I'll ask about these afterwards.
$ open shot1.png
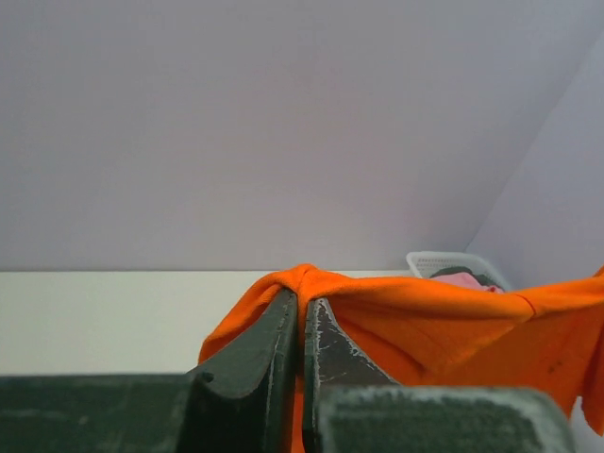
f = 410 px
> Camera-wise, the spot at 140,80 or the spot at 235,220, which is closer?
the spot at 140,80
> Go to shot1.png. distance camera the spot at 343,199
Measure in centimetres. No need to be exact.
90 cm
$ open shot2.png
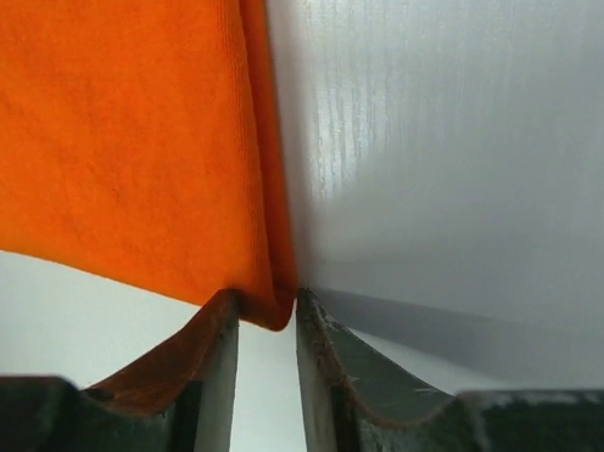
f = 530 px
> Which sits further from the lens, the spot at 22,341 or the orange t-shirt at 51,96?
the spot at 22,341
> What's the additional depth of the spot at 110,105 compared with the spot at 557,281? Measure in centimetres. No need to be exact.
3 cm
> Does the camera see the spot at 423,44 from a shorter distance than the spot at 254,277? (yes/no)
yes
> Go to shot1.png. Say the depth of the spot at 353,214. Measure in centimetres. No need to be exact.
93 cm
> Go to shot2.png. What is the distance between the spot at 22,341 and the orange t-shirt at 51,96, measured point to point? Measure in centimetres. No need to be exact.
17 cm
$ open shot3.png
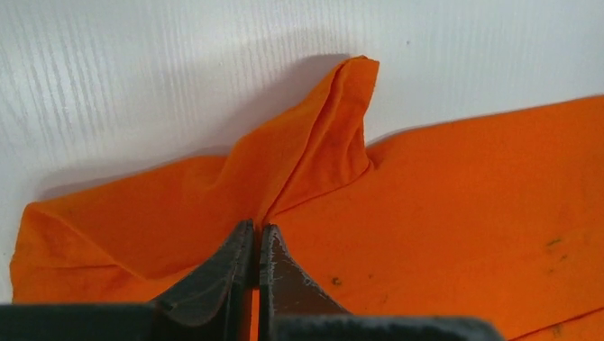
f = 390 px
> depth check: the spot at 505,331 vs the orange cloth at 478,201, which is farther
the spot at 505,331
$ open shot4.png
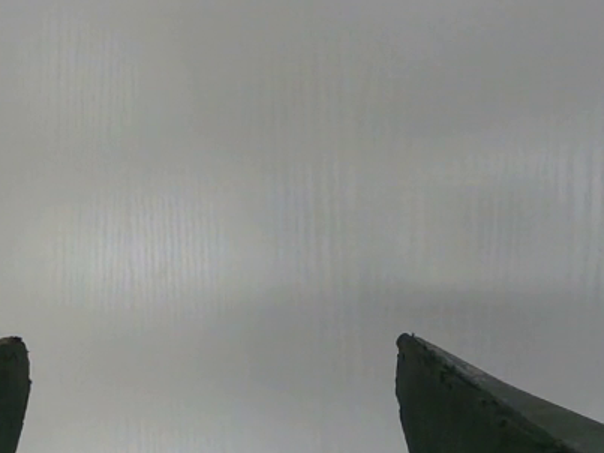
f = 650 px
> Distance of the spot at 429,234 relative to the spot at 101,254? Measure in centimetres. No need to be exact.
15 cm
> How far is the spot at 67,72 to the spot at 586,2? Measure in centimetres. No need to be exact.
22 cm
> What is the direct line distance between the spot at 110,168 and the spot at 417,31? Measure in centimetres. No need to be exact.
15 cm
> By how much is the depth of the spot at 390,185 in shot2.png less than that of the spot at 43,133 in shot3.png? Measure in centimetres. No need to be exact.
6 cm
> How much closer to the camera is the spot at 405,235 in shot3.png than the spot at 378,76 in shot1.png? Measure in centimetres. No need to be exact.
47 cm
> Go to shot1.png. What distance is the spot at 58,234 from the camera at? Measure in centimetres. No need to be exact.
76 cm
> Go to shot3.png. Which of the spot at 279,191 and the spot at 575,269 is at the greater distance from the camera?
the spot at 575,269
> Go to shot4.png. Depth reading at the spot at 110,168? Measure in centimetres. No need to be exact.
29 cm
